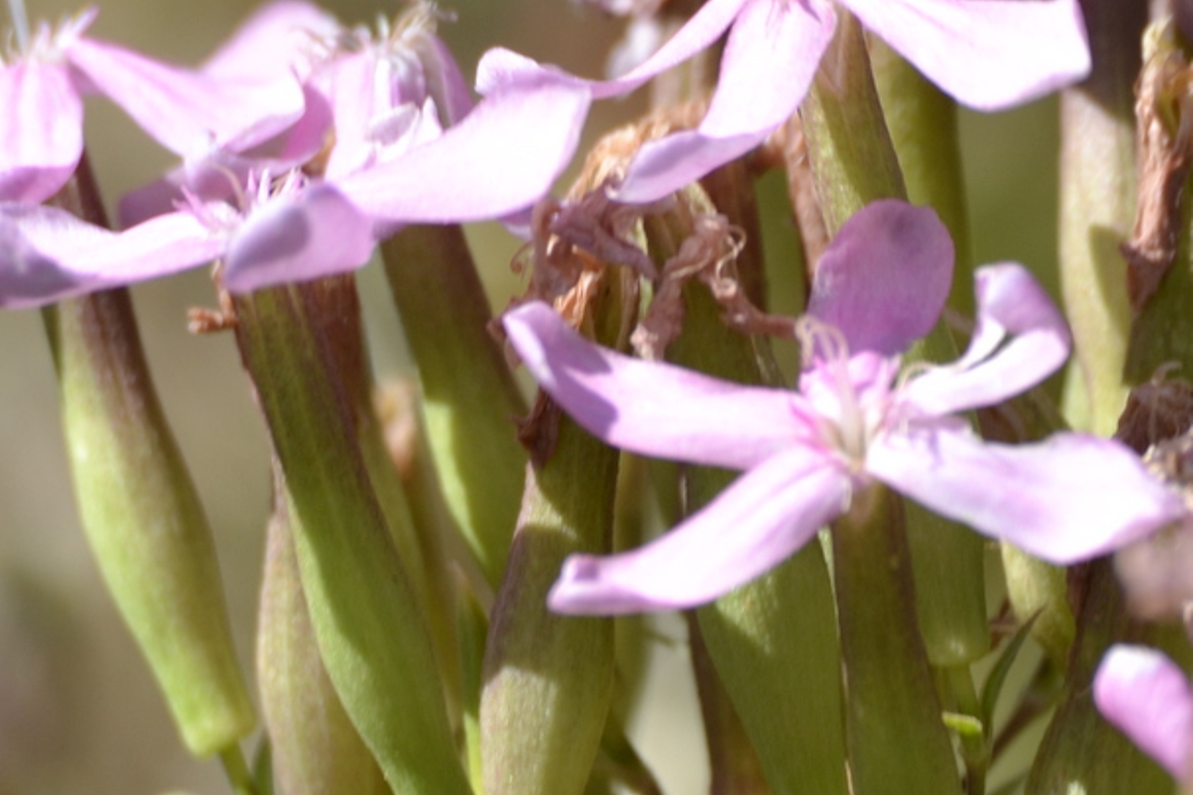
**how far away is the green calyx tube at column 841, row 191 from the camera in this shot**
Looks like 55 millimetres.

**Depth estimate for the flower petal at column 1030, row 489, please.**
Maybe 48 millimetres.

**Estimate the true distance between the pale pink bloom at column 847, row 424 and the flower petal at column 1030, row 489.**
Just about 4 millimetres.

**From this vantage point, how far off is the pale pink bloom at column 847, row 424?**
Roughly 50 millimetres from the viewpoint.

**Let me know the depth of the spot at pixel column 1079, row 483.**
About 48 millimetres from the camera.

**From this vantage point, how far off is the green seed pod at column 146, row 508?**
The depth is 62 millimetres.

